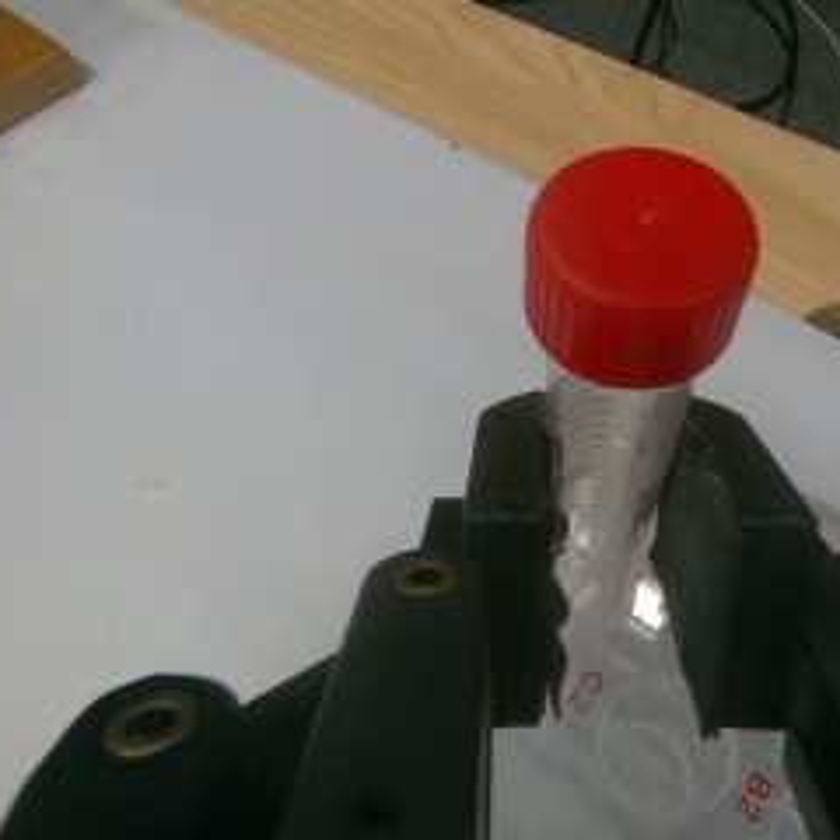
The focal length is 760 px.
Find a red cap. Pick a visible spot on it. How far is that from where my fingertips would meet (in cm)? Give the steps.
Where the fingertips would meet: pixel (590, 463), depth ~ 11.2 cm
Red cap: pixel (642, 264), depth ~ 5.4 cm
Forward = object depth - fingertip depth = 5.4 - 11.2 = -5.8 cm
Right of the fingertips ~ -0.1 cm
Down from the fingertips ~ -1.7 cm
Distance = sqrt(forward**2 + right**2 + down**2) = sqrt((-5.8)**2 + (-0.1)**2 + (-1.7)**2) = 6.0 cm
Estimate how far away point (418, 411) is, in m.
0.209
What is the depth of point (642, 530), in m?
0.096
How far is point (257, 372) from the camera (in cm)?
21.7
